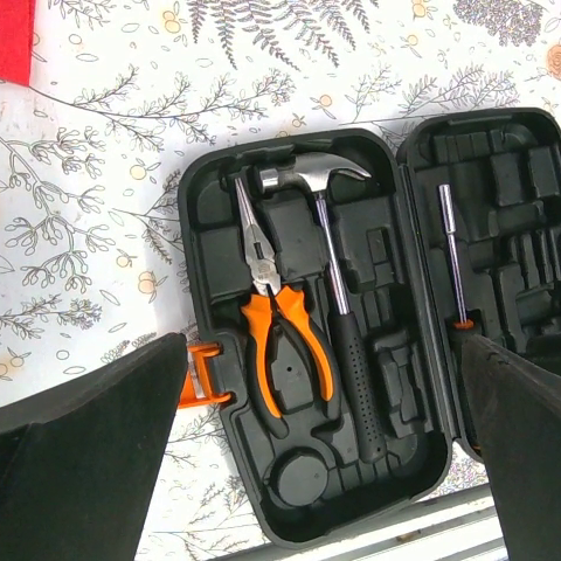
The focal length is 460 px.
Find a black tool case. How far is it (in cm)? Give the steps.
Position in the image: (500, 158)
Opposite edges: (362, 130), (429, 492)
Size in pixels = √((429 - 362)² + (492 - 130)²) = 368 px
Real size ≈ 25.0 cm
Depth = focal length × real size / size in pixels = 460 × 25.0 / 368 = 31.2 cm
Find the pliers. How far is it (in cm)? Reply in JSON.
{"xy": [272, 300], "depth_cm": 28.6}
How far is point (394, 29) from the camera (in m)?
0.33
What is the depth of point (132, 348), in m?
0.28
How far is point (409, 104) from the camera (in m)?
0.34
